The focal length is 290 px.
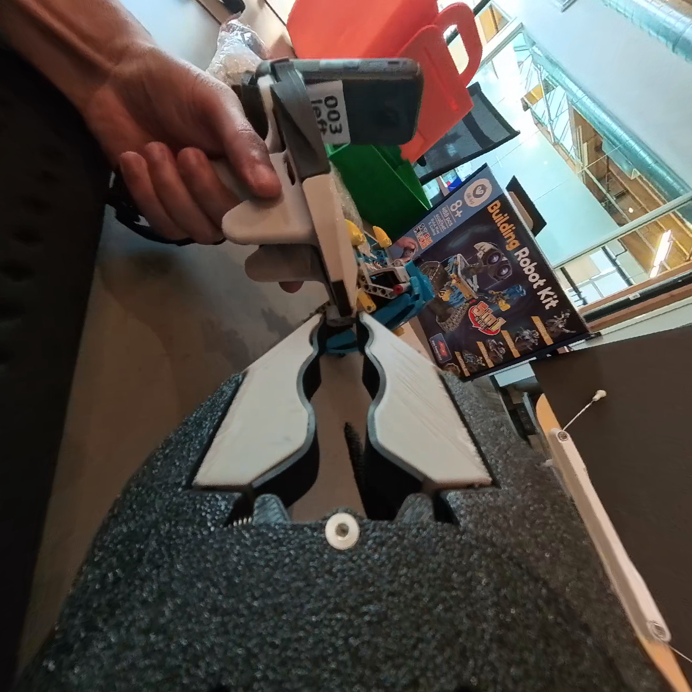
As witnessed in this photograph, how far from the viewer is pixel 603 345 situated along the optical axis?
43.4cm

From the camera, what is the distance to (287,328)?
0.282 m

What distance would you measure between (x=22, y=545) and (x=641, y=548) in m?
0.518

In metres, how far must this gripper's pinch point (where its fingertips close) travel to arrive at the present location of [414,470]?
0.098

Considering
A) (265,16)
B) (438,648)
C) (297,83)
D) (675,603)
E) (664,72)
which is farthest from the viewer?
(664,72)

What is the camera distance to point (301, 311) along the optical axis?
310mm

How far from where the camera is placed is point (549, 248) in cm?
366.1

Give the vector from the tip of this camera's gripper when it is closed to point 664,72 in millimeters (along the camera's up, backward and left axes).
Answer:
(2895, -2938, -3387)

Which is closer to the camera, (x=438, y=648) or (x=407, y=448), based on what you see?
(x=438, y=648)

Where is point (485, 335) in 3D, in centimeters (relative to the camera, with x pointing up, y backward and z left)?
(1.8, -49.2, -23.6)

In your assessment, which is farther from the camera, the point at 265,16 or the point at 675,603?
the point at 265,16

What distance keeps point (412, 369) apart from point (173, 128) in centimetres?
19.0

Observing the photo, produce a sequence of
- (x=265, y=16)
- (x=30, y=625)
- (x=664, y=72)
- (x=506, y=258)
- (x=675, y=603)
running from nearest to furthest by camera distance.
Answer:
1. (x=30, y=625)
2. (x=675, y=603)
3. (x=506, y=258)
4. (x=265, y=16)
5. (x=664, y=72)

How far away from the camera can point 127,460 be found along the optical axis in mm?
148

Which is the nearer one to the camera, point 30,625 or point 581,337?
point 30,625

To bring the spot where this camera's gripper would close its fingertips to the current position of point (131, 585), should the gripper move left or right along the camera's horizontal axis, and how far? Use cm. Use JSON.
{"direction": "left", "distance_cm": 3.5}

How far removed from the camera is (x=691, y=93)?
9.582ft

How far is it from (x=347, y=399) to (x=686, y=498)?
401 millimetres

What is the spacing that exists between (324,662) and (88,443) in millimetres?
159

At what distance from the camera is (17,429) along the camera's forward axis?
11.3 centimetres

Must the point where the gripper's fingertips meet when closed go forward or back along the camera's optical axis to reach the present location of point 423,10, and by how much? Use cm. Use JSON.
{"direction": "forward", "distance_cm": 34.2}

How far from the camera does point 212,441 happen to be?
0.237 ft

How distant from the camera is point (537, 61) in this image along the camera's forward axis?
14.074ft

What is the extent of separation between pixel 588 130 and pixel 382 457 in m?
5.987

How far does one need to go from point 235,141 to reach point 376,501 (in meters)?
0.277

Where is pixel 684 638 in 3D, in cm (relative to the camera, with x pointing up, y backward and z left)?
(-28.7, -28.4, -33.1)

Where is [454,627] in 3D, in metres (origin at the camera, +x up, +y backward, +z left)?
(-0.040, -0.041, -0.015)
